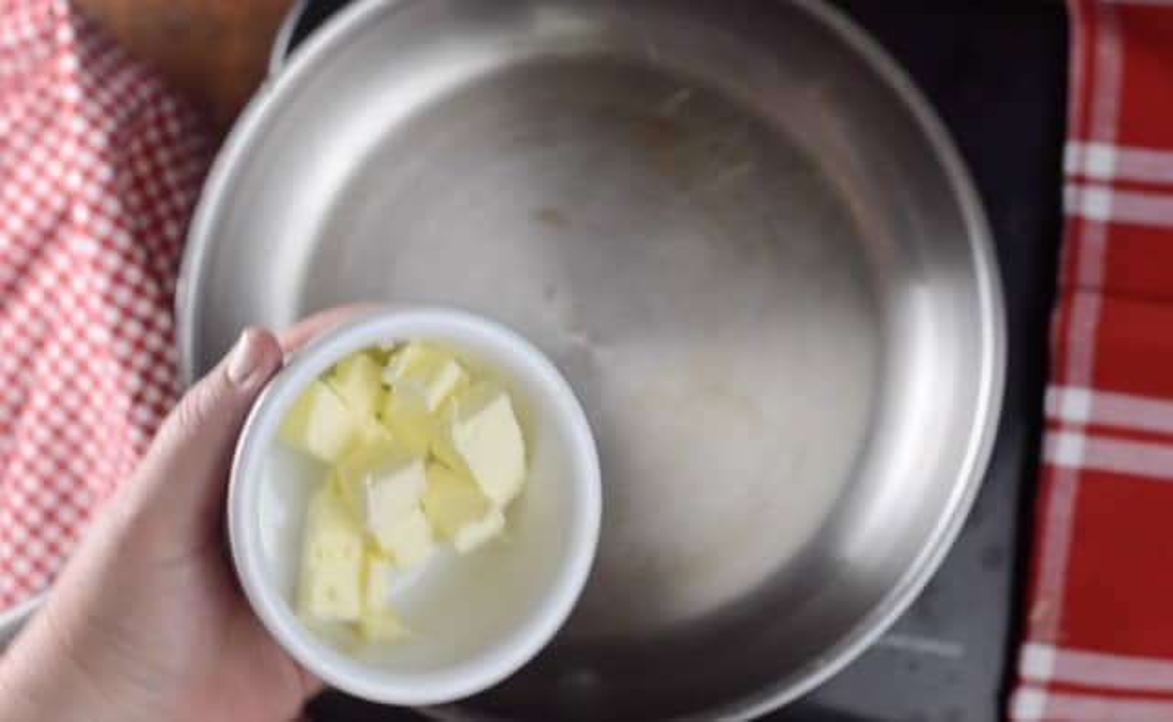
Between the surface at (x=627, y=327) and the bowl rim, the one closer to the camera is the bowl rim.
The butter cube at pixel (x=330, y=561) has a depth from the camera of 42.2 centimetres.
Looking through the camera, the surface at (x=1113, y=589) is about 55.5 centimetres away.
